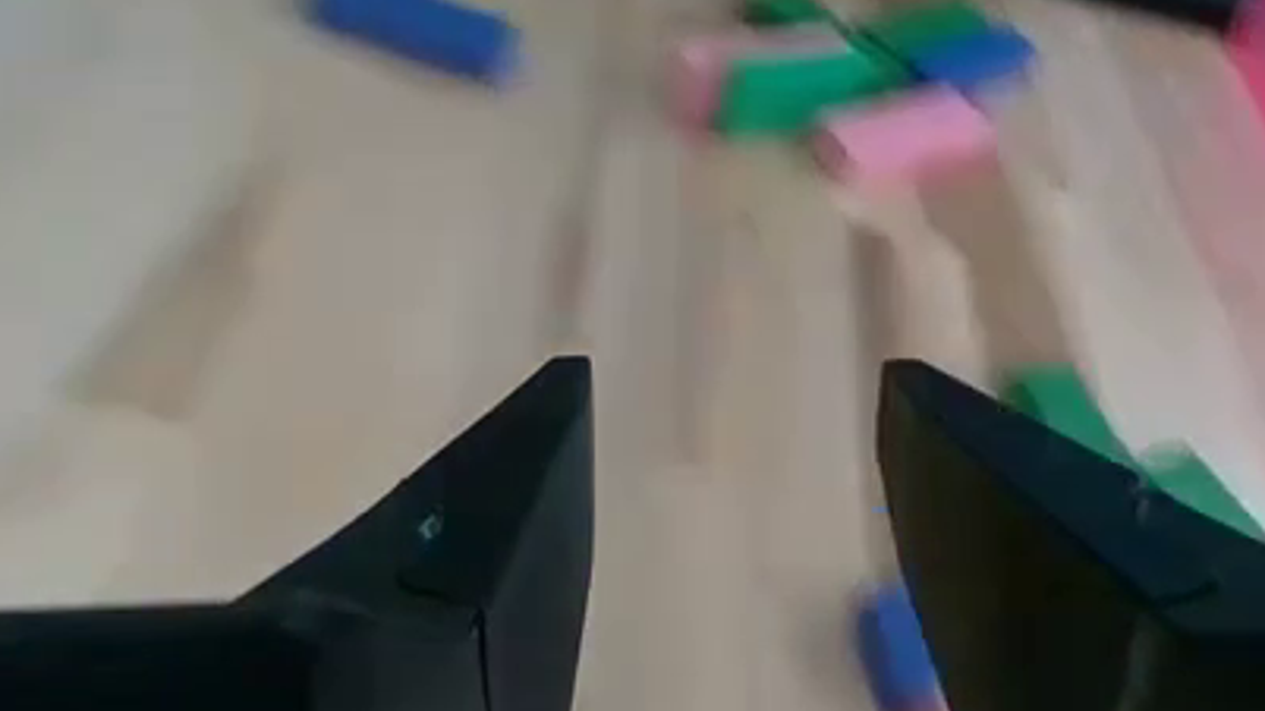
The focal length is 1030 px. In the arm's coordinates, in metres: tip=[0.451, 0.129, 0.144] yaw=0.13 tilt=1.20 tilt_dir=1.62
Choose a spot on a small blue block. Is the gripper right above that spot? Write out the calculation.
Small blue block: at (892, 649)
Spot straight below the gripper: below the image
Error right in the image: about 0.073 m
Error up in the image: about 0.044 m
Image right, in the arm's axes = (cos(yaw), sin(yaw)) = (cos(0.13), sin(0.13)) = (0.992, 0.130)
Image up, in the arm's axes = (-sin(yaw), cos(yaw)) = (-0.130, 0.992)
Move = error right * image right + error up * image up = 0.073 * (0.992, 0.130) + 0.044 * (-0.130, 0.992) = (0.067, 0.053) m
Goal = tip + move = (0.451, 0.129) + (0.067, 0.053) = (0.518, 0.182) m
Distance to move = sqrt(0.067^2 + 0.053^2) = 0.085 m
Lined up (within 0.02 m)? 0.085 >= 0.02, so no
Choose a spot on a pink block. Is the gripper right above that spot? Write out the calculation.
Pink block: at (885, 143)
Spot straight below the gripper: below the image
Error right in the image: about 0.101 m
Error up in the image: about 0.239 m
Image right, in the arm's axes = (cos(yaw), sin(yaw)) = (cos(0.13), sin(0.13)) = (0.992, 0.130)
Image up, in the arm's axes = (-sin(yaw), cos(yaw)) = (-0.130, 0.992)
Move = error right * image right + error up * image up = 0.101 * (0.992, 0.130) + 0.239 * (-0.130, 0.992) = (0.069, 0.250) m
Goal = tip + move = (0.451, 0.129) + (0.069, 0.250) = (0.520, 0.379) m
Distance to move = sqrt(0.069^2 + 0.250^2) = 0.259 m
Lined up (within 0.02 m)? 0.259 >= 0.02, so no
